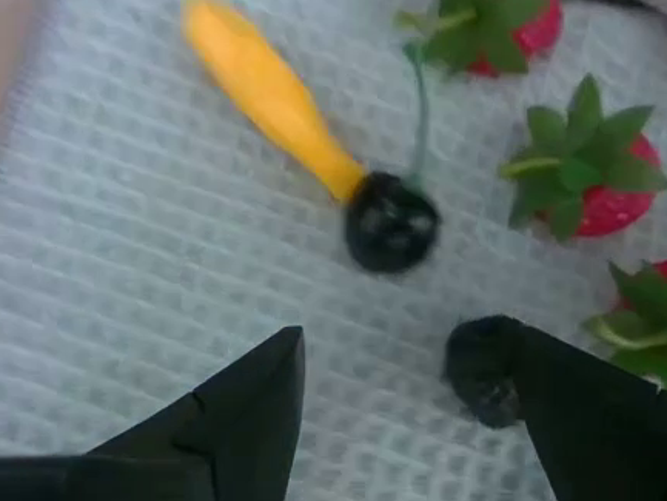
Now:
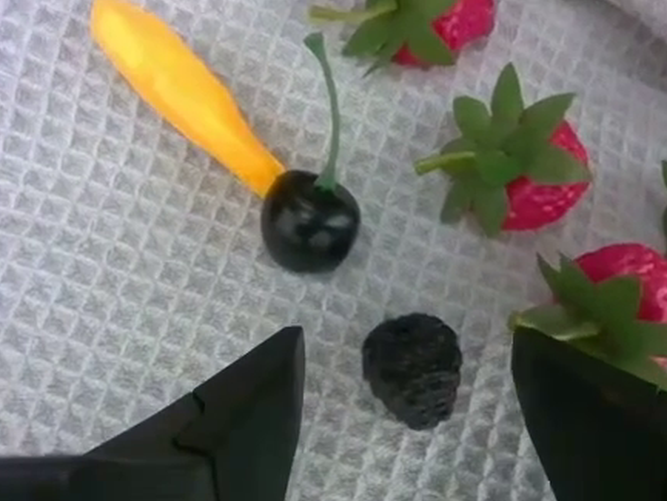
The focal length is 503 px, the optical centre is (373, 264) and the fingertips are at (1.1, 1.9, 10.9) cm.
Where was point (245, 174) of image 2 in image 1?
[324, 175]
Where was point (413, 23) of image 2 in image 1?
[493, 33]
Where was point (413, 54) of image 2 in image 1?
[488, 63]
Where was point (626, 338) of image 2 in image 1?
out of view
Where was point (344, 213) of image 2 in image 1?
[425, 215]
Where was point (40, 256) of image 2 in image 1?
[121, 250]
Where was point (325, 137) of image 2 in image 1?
[402, 141]
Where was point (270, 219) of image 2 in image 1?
[354, 219]
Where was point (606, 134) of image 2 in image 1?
[664, 146]
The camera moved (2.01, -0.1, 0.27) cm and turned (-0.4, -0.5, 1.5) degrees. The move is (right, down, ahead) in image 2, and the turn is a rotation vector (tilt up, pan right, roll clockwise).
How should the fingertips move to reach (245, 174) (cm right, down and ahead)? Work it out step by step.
Same point in image 1: (324, 175)
Lens distortion: small
Without the rotation = (324, 175) rotated by (0.4, 0.5, -1.5) degrees = (326, 173)
Disparity in x = 326 - 245 = 81 px
Pixels from centre = 326 - 373 = -47 px
Depth = (focal length * move right - pixels from centre * move ahead) / disparity = (503 * 2.01 - (-47) * 0.27) / 81 = (1011.03 - (-12.69)) / 81 = 1023.72 / 81 = 12.6 cm
Right of the camera = (x - centre x) * depth / focal length = (245 - 373) * 12.6 / 503 = -3.2 cm
Down from the camera = (y - centre y) * depth / focal length = (174 - 264) * 12.6 / 503 = -2.3 cm
Offset = (right, down, depth) - fingertips = (-3.2, -2.3, 12.6) - (1.1, 1.9, 10.9) = (-4.3, -4.2, 1.7) cm
Would closing now pinch that exact spot? no
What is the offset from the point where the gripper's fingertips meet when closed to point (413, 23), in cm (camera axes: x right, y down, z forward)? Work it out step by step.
Same point in image 1: (493, 33)
Lens distortion: small
Without the rotation = (493, 33) rotated by (0.4, 0.5, -1.5) degrees = (492, 25)
Disparity in x = 492 - 413 = 79 px
Pixels from centre = 492 - 373 = 119 px
Depth = (focal length * move right - pixels from centre * move ahead) / disparity = (503 * 2.01 - 119 * 0.27) / 79 = (1011.03 - 32.13) / 79 = 978.9 / 79 = 12.4 cm
Right of the camera = (x - centre x) * depth / focal length = (413 - 373) * 12.4 / 503 = 1.0 cm
Down from the camera = (y - centre y) * depth / focal length = (23 - 264) * 12.4 / 503 = -5.9 cm
Offset = (right, down, depth) - fingertips = (1.0, -5.9, 12.4) - (1.1, 1.9, 10.9) = (-0.1, -7.8, 1.5) cm
Would closing now pinch that exact spot? no
